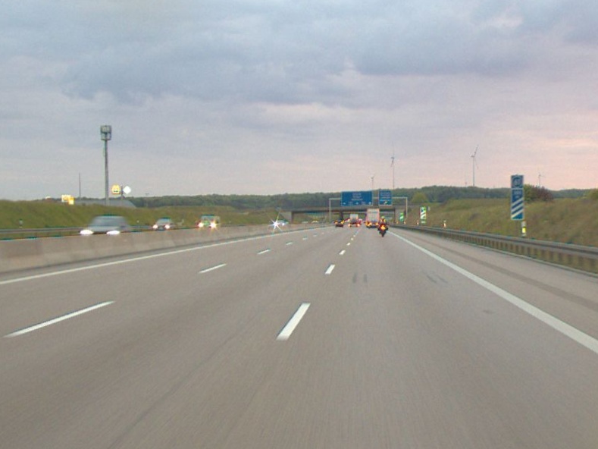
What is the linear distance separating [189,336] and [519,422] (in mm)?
7201

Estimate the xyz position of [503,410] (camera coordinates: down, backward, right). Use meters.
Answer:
(1.38, -9.49, 1.60)

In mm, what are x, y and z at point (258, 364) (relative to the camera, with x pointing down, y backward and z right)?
(1357, -12516, -401)

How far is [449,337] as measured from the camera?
1544 centimetres

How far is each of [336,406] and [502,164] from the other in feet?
175

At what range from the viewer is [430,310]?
764 inches

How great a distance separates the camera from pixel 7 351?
13954 mm

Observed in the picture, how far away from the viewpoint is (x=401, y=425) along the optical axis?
887cm

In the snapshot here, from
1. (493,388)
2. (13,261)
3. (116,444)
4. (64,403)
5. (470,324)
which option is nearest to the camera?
(116,444)

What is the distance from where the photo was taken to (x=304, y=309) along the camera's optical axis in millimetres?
19974

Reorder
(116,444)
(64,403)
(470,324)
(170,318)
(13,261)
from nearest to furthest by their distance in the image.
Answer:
(116,444) < (64,403) < (470,324) < (170,318) < (13,261)

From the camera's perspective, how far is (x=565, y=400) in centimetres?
1007

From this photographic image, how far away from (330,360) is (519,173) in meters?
50.2

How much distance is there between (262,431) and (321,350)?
5224mm

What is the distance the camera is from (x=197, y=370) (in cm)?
1230

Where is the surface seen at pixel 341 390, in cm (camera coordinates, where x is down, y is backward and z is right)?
(138, -1071, 37)

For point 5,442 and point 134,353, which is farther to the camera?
point 134,353

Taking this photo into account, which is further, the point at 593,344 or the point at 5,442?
the point at 593,344

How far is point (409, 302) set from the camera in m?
21.4

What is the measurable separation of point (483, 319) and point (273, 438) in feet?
32.8

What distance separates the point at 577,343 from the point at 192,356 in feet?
15.2

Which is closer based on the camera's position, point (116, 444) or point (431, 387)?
point (116, 444)

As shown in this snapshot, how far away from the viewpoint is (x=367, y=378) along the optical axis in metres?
11.4
